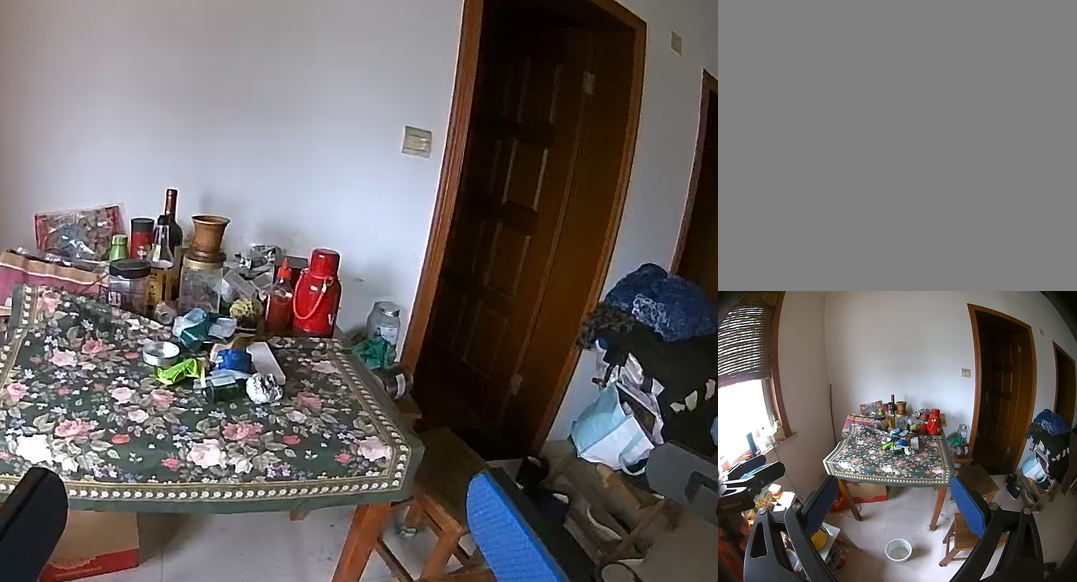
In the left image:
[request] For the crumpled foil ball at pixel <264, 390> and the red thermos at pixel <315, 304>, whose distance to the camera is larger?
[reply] The red thermos.
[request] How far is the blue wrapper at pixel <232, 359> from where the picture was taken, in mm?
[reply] 792 millimeters.
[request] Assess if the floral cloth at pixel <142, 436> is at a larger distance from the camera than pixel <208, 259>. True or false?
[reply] False.
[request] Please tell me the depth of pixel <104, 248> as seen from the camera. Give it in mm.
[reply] 1155 millimeters.
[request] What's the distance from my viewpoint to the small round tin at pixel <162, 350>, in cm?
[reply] 87.1 centimeters.
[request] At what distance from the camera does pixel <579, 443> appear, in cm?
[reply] 157.9 centimeters.
